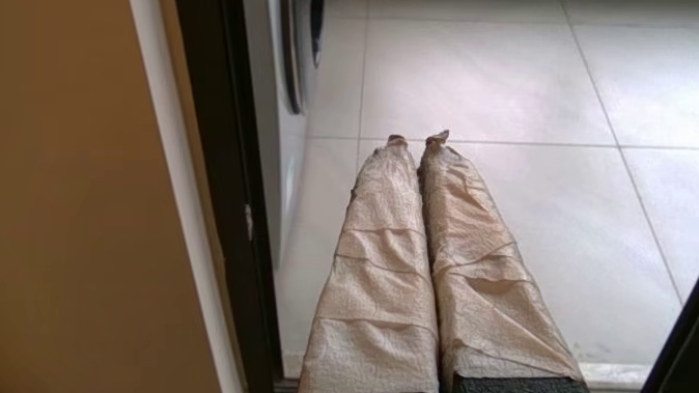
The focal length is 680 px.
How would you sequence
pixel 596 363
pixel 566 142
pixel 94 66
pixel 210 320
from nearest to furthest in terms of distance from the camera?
1. pixel 94 66
2. pixel 210 320
3. pixel 596 363
4. pixel 566 142

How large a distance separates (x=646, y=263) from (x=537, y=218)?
25.1 cm

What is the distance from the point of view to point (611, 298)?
4.532ft

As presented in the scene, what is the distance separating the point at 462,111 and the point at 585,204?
0.46m

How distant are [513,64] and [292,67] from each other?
1058 mm

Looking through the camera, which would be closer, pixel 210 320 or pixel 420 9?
pixel 210 320

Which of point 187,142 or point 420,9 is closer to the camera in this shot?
point 187,142

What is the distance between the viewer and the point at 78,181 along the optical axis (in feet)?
2.18

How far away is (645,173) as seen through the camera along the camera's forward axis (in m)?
1.66

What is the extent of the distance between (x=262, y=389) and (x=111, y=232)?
438 millimetres

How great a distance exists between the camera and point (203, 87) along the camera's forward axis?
67.6 cm

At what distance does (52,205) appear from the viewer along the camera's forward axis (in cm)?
69.5

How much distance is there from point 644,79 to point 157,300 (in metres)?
1.66

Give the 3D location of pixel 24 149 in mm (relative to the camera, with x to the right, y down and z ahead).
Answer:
(-307, -44, 645)

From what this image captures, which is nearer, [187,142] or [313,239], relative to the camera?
[187,142]

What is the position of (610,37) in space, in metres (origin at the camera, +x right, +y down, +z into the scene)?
(0.817, -0.497, 2.113)

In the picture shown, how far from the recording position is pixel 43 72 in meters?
0.58

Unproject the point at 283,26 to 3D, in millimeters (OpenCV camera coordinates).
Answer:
(-106, -276, 1105)

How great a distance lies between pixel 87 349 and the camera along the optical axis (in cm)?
87.0

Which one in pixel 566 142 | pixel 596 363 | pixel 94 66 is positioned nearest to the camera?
pixel 94 66

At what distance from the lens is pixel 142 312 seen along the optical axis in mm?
797

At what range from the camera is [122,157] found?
24.87 inches

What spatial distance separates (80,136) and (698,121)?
1672mm
